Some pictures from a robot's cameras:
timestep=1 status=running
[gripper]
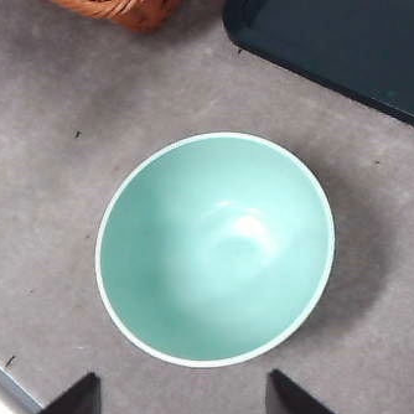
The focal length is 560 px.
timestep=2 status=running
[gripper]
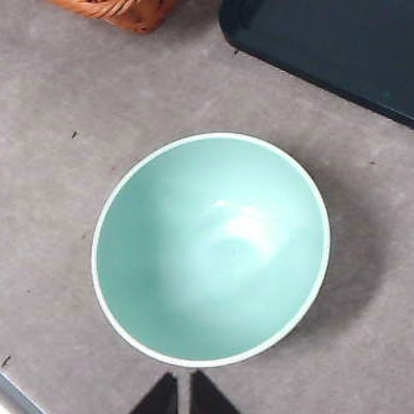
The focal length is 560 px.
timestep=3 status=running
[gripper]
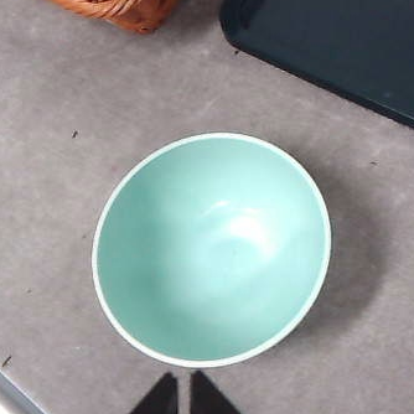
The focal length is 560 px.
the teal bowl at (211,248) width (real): 12.4 centimetres
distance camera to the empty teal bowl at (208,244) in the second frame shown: 33.0 centimetres
